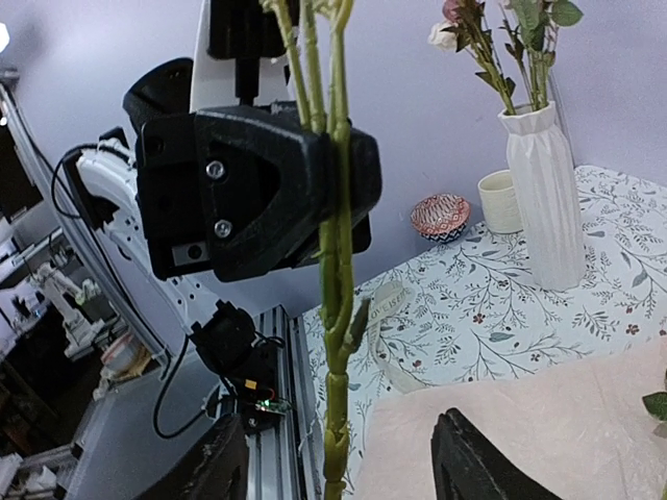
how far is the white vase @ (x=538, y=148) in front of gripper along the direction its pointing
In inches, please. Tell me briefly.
Still 11.2 inches.
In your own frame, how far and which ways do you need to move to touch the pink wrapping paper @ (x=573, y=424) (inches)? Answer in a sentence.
Move 8.7 inches right, 6.6 inches down and 3.7 inches forward.
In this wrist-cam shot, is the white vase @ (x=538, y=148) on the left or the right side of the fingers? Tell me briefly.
Right!
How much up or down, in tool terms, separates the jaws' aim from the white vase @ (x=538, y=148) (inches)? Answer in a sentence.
Jog 1.7 inches up.
